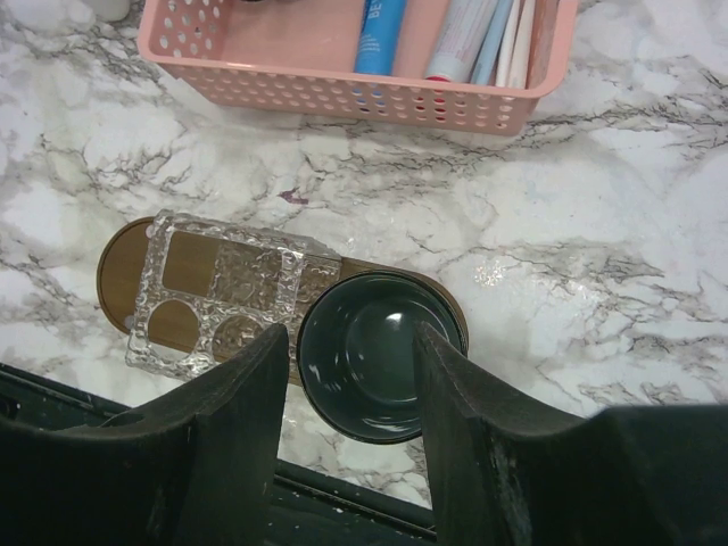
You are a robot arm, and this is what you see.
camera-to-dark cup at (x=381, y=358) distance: 0.313 m
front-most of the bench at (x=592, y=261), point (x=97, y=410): the bench at (x=592, y=261)
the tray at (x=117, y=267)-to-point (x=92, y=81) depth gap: 0.059 m
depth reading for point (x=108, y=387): 0.390 m
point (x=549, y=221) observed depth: 0.334 m
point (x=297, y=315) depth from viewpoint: 0.254 m
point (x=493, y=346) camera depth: 0.332 m
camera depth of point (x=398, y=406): 0.284 m
